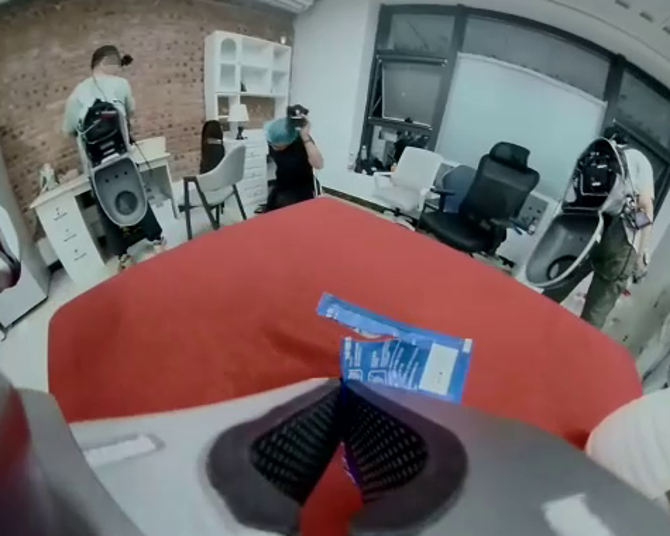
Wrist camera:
For this image, determine the depth of pixel [199, 141]. Give it in feet. Reply in plain English. Answer: Seen from the camera, pixel [199, 141] lies at a depth of 6.6 ft.
Pixel [196, 114] nearer to the lens than pixel [392, 123]? Return a boolean. Answer: true
Would pixel [371, 160] be farther from the viewpoint than pixel [415, 131]? Return a boolean. Answer: true
